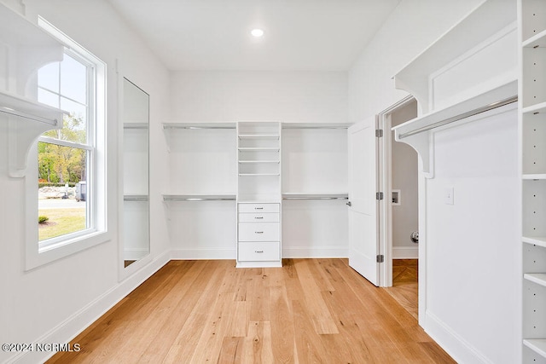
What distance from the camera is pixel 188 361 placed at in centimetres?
172

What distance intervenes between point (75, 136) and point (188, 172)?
190cm

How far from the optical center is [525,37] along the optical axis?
0.98 m

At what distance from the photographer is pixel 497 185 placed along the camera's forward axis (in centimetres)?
143

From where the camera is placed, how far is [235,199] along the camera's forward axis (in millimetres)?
3941

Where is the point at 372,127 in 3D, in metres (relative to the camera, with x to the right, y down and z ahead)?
(1.12, -0.61, 3.03)

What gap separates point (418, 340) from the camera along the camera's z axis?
1.93 meters

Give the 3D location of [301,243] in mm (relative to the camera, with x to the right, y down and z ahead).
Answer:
(430, 924, 4043)

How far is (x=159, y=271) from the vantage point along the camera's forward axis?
3449 millimetres

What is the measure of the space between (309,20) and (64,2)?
2.05m

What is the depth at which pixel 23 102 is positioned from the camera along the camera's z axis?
130 centimetres

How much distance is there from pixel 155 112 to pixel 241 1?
179 cm

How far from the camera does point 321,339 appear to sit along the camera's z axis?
1940mm

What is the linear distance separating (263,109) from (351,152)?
4.67 feet

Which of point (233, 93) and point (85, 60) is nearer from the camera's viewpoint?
point (85, 60)

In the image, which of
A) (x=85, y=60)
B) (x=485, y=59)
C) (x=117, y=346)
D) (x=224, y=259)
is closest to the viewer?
(x=485, y=59)

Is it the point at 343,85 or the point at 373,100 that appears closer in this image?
the point at 373,100

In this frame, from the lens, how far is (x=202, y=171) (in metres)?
4.01

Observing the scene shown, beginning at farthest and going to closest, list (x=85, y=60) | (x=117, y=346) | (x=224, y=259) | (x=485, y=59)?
(x=224, y=259)
(x=85, y=60)
(x=117, y=346)
(x=485, y=59)

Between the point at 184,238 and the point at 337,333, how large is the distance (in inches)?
105

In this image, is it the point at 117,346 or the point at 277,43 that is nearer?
the point at 117,346

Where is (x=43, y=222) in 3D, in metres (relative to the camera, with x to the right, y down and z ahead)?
(-1.56, 0.28, 1.82)

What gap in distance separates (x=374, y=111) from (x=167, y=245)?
3.27 meters
